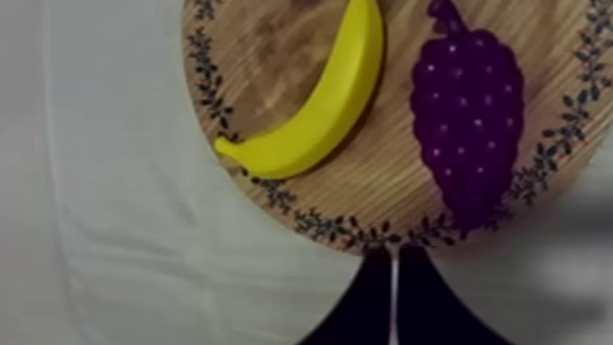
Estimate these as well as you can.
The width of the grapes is 64 mm.
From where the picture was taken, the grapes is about 283 mm away.
